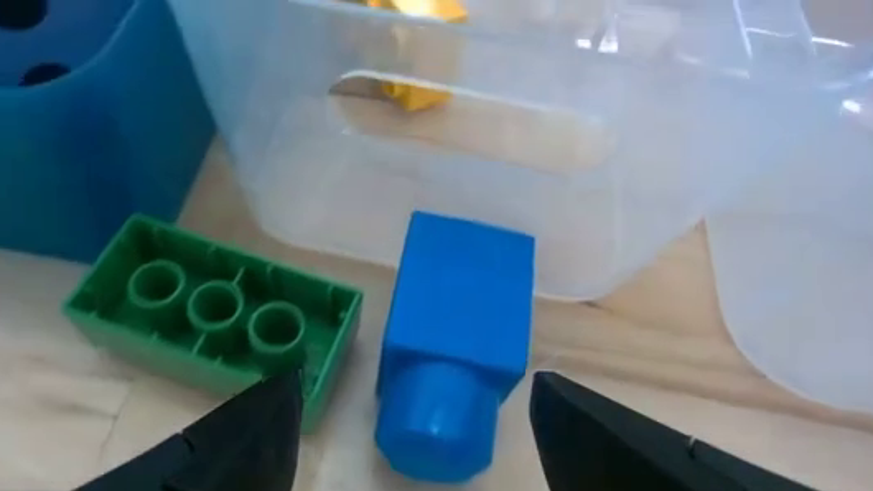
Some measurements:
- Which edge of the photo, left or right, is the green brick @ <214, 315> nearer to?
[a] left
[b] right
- [a] left
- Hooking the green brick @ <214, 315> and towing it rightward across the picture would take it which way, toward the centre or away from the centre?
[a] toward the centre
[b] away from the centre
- [a] toward the centre
